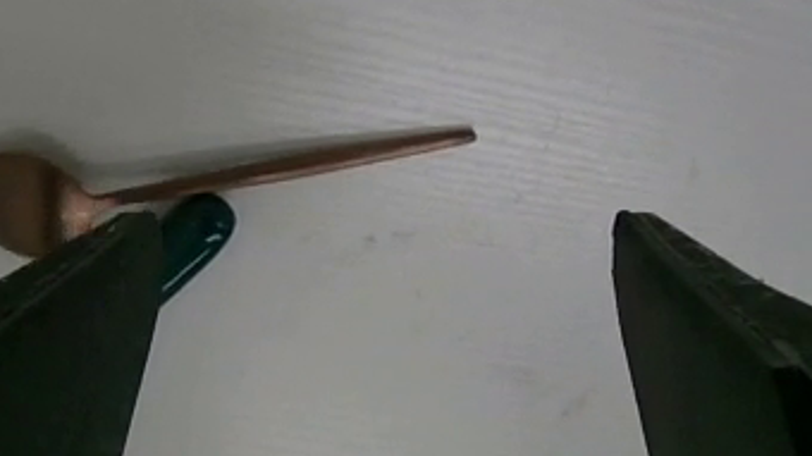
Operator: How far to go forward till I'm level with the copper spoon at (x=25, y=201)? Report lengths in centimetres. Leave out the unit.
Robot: 4.4
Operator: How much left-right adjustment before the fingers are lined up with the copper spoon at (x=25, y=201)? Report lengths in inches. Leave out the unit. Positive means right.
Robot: -3.4
